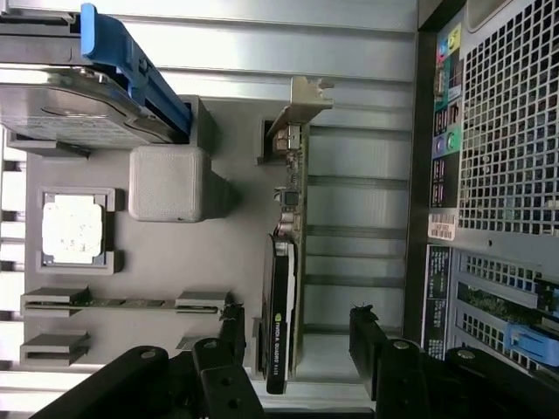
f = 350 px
1. Is the gpu seen at column 286, row 252 nearer to the camera than the grey block seen at column 169, row 182, or the other way round?
the grey block
2. If I'm looking through this camera, how far away is the blue carrier seen at column 131, row 61?
13 centimeters
3. What's the extra depth of the thin RAM stick seen at column 122, row 304 beyond the hard drive seen at column 78, row 113?
9 centimeters
4. For the log: distance between the gpu seen at column 286, row 252 and the thin RAM stick seen at column 122, row 304?
14 centimeters
5. Distance of the blue carrier seen at column 131, row 61 relative to the hard drive seen at column 78, row 113?
5 centimeters
6. From where this photo was taken, how far away is the processor seen at column 72, row 229?
25 centimeters
